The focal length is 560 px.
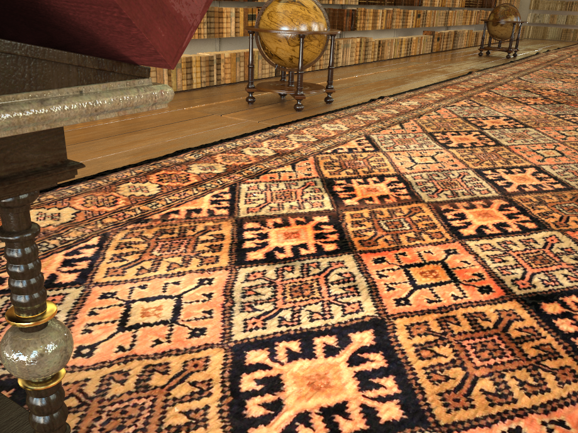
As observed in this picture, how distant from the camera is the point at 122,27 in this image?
38.8 inches

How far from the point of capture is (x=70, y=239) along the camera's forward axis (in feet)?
10.6

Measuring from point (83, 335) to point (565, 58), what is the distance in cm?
1754

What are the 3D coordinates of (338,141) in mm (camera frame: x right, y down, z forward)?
(500, -768, 5712)

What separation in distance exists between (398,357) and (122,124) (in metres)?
4.79

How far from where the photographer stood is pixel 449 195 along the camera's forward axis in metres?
4.23

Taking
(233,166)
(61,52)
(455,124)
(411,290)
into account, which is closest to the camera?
(61,52)

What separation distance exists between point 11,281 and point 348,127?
17.9ft

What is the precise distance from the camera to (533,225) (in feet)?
12.1

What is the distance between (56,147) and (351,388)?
1401mm

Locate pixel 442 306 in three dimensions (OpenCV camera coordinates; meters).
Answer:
(0.73, 0.43, 2.64)

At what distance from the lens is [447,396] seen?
2.02 metres

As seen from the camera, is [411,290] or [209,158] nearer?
[411,290]

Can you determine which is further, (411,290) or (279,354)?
(411,290)

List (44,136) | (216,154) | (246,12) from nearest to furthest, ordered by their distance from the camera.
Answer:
(44,136), (216,154), (246,12)

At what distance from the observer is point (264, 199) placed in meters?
3.98

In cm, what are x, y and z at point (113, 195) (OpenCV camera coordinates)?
(-123, -15, 393)

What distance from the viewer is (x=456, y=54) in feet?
54.2

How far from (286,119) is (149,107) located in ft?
18.9

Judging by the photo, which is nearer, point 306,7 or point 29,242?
point 29,242

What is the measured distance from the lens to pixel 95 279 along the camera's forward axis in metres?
2.77

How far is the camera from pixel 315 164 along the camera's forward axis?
192 inches

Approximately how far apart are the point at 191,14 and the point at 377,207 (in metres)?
3.00
